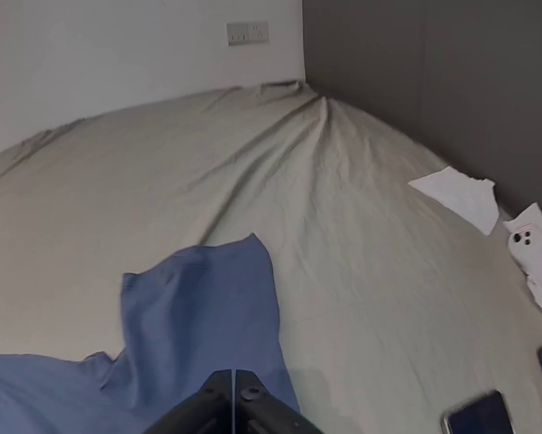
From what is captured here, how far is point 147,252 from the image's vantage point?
0.315 metres

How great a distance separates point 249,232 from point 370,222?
0.538 ft

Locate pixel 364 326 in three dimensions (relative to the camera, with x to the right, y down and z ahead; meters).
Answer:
(0.091, 0.100, 0.236)

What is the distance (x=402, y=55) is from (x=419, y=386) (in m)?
0.686

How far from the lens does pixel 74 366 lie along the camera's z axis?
0.184 m

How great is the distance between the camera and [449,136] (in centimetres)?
49.5

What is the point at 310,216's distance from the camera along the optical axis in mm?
369

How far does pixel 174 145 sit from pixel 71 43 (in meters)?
0.862

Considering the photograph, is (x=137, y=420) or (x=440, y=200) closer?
(x=137, y=420)

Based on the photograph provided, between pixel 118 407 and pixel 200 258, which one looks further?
pixel 200 258

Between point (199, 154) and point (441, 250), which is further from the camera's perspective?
point (199, 154)

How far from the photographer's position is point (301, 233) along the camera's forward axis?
1.119ft

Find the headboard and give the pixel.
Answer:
(501, 84)

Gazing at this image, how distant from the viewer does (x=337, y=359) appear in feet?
0.688

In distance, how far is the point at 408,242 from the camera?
32.7cm

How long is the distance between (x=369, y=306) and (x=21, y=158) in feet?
3.829

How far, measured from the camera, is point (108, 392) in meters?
0.170

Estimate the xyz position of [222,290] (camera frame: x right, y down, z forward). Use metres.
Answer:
(-0.049, 0.075, 0.266)
